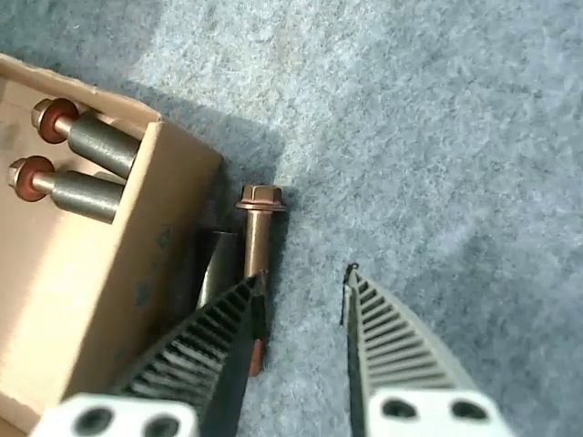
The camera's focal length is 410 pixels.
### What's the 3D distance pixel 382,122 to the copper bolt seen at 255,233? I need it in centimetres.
6.7 centimetres

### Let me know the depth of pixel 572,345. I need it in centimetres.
14.4 centimetres

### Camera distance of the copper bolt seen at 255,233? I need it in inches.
6.3 inches

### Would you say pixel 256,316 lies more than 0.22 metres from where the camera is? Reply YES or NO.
NO

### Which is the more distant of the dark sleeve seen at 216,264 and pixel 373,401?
the dark sleeve seen at 216,264

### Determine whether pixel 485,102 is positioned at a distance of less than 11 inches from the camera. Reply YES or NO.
YES

